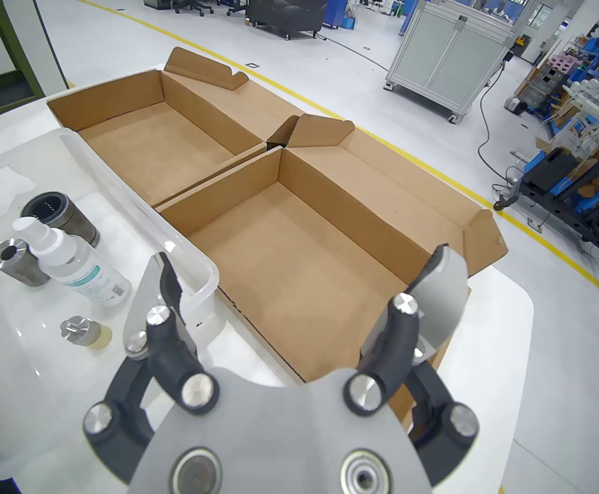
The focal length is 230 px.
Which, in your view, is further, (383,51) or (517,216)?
(383,51)

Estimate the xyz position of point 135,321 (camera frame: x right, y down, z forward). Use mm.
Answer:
(-61, 32, 87)

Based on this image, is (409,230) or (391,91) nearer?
(409,230)

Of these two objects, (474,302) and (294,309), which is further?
(474,302)

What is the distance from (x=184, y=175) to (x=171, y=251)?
0.178 m

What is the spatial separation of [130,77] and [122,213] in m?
0.299

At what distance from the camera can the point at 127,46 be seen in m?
2.082

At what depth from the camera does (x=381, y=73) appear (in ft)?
9.901

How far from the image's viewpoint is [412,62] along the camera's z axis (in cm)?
231.2

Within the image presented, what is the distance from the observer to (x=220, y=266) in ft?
0.986

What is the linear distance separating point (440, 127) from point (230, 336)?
2.930 meters

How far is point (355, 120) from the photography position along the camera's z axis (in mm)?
1982

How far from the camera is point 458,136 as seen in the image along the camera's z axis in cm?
220.8

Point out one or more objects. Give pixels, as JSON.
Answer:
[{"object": "bore", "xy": [19, 262]}]

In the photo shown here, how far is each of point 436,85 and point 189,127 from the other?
2940 millimetres

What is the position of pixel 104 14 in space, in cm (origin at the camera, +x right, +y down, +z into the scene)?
(-246.0, -301.0, 263.5)

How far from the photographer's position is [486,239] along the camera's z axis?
30.9 cm

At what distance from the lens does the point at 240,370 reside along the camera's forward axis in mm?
242
